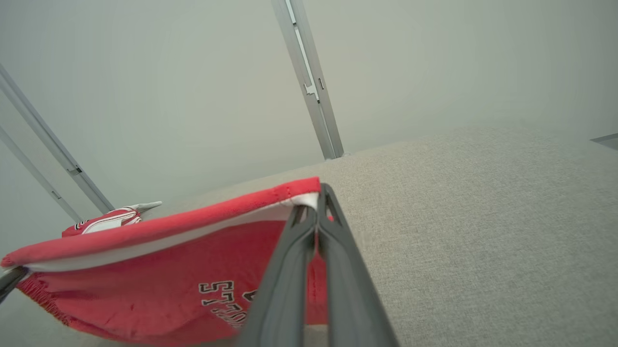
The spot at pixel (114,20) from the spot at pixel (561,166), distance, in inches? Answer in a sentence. The actual distance between the spot at pixel (114,20) and the spot at pixel (561,166) is close to 43 in.
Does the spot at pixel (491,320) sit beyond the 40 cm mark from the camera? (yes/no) No
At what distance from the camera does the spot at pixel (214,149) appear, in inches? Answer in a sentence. The spot at pixel (214,149) lies at roughly 34 in from the camera.
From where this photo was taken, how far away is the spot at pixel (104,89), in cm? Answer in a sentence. The spot at pixel (104,89) has a depth from the camera of 79 cm.
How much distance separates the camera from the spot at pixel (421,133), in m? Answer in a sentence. Relative to the camera, the spot at pixel (421,133) sits at a depth of 0.77 m.
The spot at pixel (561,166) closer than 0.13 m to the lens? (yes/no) No
